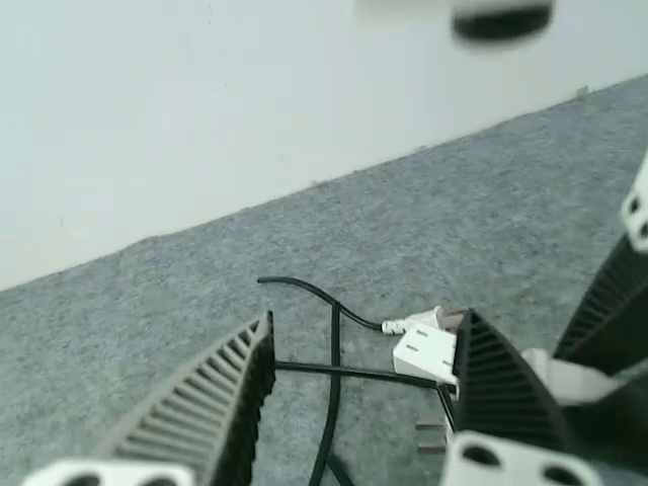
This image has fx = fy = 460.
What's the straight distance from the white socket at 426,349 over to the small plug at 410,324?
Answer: roughly 3 cm
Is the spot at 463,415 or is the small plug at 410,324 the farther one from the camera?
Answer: the small plug at 410,324
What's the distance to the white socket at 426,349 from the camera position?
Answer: roughly 26 cm
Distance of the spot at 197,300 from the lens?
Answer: roughly 37 cm
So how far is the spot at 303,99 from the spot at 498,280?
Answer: roughly 24 cm
